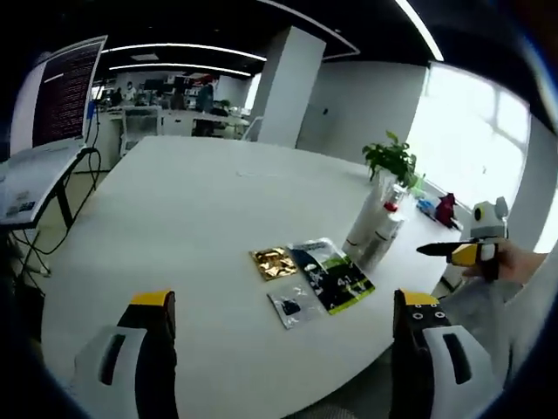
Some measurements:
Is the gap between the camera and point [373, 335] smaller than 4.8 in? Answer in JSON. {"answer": false}
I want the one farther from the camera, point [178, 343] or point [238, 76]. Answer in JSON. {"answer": "point [238, 76]"}
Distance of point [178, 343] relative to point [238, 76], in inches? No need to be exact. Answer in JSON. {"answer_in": 231}
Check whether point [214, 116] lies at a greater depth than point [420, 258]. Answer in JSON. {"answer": true}
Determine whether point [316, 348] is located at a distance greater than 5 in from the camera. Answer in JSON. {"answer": true}
